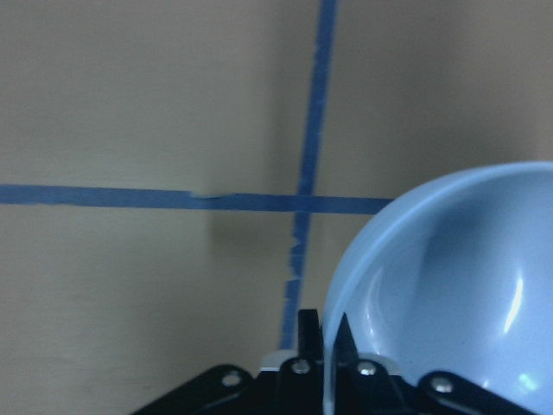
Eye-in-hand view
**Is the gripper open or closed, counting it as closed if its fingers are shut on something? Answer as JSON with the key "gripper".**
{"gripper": "closed"}

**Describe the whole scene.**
A smooth, shiny, pale blue bowl is at the lower right, with its rim between the black fingers of a gripper. Behind it is a plain greyish-beige surface marked with strips of blue tape that cross each other.

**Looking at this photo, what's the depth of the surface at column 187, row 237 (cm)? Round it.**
23 cm.

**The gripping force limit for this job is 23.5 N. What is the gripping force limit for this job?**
The gripping force limit is 23.5 N.

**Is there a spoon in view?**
No, there isn't.

